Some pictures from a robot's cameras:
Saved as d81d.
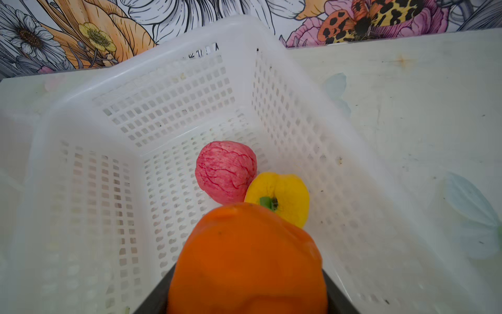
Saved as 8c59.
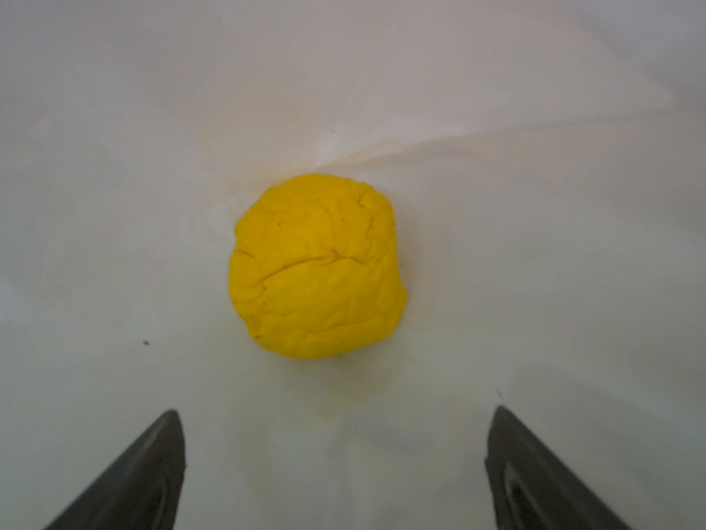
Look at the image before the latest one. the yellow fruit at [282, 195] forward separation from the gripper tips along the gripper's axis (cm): 6.5
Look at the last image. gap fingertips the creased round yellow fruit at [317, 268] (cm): 5.9
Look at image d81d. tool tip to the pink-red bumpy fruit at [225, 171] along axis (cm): 9.5
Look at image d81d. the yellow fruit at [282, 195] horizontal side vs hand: right
